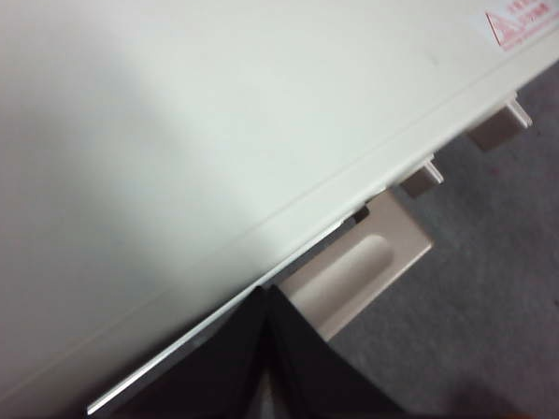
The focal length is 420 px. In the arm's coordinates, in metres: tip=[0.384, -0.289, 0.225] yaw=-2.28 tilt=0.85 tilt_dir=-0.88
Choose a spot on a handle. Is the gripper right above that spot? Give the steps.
Handle: at (357, 274)
Spot straight below the gripper: (270, 297)
Gap right in the picture ≈ 0.028 m
Gap up in the picture ≈ 0.009 m
Picture right, in the arm's axes = (cos(yaw), sin(yaw)) = (cos(-2.28), sin(-2.28)) = (-0.651, -0.759)
Picture up, in the arm's axes = (-sin(yaw), cos(yaw)) = (0.759, -0.651)
Move = gap right · picture right + gap up · picture up = 0.028 · (-0.651, -0.759) + 0.009 · (0.759, -0.651) = (-0.011, -0.027) m
New position = tip + move = (0.384, -0.289) + (-0.011, -0.027) = (0.373, -0.316) m
Length of the move = √((-0.011)² + (-0.027)²) = 0.029 m
Lined up (within 0.02 m)? 0.029 ≥ 0.02, so no
